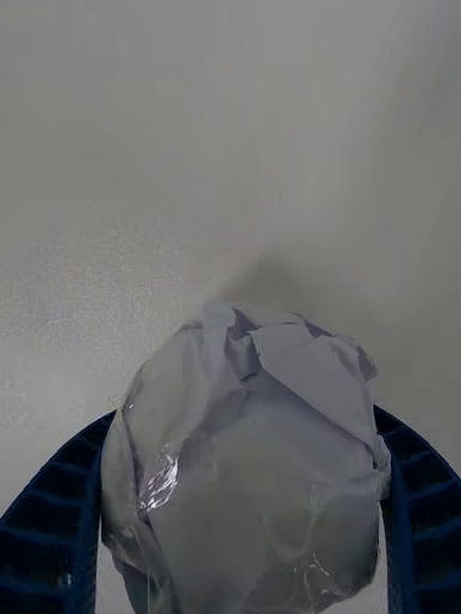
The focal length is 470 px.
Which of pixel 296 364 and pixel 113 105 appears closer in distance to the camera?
pixel 296 364

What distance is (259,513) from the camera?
9.2 centimetres

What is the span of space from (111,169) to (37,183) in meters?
0.025

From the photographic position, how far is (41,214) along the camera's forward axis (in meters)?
0.153

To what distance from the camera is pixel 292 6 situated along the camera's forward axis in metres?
0.142

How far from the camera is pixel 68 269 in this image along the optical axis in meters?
0.154

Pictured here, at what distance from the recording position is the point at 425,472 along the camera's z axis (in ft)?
0.358

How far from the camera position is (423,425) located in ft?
0.505

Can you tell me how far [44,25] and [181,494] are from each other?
0.147m

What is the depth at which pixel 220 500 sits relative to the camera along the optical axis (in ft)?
0.304

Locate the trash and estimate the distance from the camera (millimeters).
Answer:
[251,483], 93 millimeters

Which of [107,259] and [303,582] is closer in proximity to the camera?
[303,582]

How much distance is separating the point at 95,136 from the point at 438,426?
0.146m

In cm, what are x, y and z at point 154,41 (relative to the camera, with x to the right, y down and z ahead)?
(-2.4, -8.5, 14.5)

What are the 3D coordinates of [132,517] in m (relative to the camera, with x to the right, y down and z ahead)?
(-0.020, 0.043, 0.098)

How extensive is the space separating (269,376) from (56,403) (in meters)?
0.089

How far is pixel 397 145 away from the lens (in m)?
0.145

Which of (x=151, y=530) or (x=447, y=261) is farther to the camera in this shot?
(x=447, y=261)
